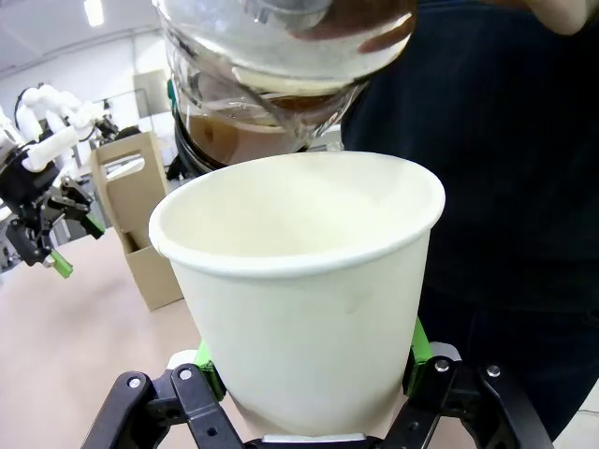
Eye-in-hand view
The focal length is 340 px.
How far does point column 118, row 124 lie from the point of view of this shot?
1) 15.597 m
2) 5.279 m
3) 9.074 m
2

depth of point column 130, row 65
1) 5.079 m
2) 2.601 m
1

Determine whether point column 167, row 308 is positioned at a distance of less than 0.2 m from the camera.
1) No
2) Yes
1

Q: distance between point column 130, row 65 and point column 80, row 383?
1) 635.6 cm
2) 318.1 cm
1

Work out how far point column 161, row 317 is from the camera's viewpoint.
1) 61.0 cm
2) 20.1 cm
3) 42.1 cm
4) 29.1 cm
3

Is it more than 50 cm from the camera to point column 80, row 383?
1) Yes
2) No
2

